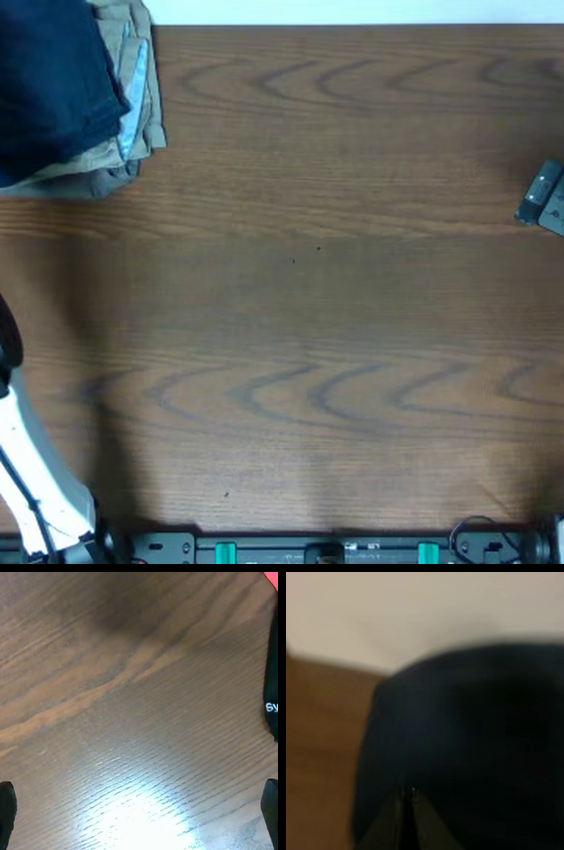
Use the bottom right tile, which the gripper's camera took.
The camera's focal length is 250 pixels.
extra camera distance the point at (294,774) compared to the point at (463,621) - 4.0 centimetres.
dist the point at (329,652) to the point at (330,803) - 21.6 centimetres.
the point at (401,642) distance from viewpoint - 28.4 centimetres.
